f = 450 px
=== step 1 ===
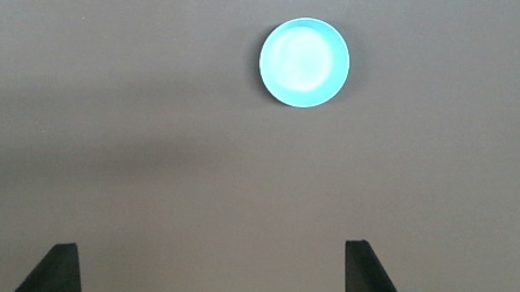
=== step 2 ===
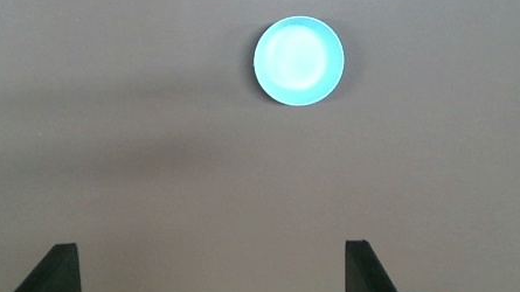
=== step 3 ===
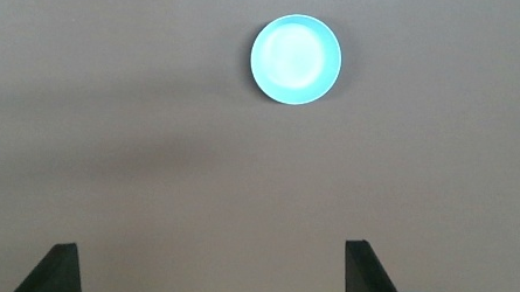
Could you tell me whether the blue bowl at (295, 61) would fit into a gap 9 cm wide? no
